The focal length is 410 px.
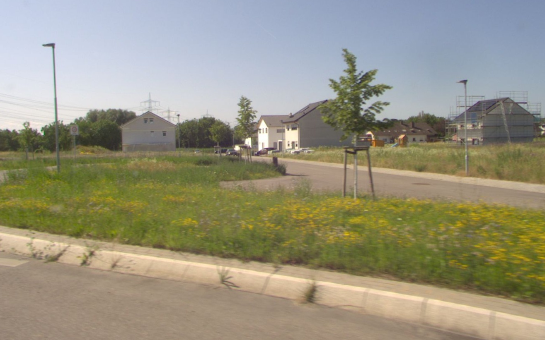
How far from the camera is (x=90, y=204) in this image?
273 inches

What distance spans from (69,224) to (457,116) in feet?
270

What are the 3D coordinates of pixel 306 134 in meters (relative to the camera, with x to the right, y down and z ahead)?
(5.79, -5.77, 68.36)

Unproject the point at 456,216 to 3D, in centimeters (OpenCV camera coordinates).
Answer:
(282, 69, 637)

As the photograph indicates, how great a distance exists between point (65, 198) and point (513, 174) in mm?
19815

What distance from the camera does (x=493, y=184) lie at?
19236 mm

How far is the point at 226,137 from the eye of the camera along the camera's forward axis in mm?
38594

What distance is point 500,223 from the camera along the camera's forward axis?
221 inches

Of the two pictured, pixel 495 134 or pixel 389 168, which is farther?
pixel 495 134

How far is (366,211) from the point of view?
6.54 meters

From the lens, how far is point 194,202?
8.62 metres

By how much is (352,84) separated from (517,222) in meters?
6.28

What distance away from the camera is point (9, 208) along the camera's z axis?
24.4 ft

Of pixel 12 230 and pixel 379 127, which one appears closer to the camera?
pixel 12 230

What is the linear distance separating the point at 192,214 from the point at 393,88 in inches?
256

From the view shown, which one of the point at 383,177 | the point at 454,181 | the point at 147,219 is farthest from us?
the point at 383,177

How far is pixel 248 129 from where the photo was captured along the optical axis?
2572 cm

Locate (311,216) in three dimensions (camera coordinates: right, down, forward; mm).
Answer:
(587, 659, 6143)

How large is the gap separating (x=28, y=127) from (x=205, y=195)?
40293 millimetres

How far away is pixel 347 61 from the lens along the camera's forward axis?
11.2 m

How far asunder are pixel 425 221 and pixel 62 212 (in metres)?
5.67

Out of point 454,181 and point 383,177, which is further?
point 383,177

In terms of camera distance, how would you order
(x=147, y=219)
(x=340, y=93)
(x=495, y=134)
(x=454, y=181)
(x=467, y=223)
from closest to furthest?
(x=467, y=223)
(x=147, y=219)
(x=340, y=93)
(x=454, y=181)
(x=495, y=134)
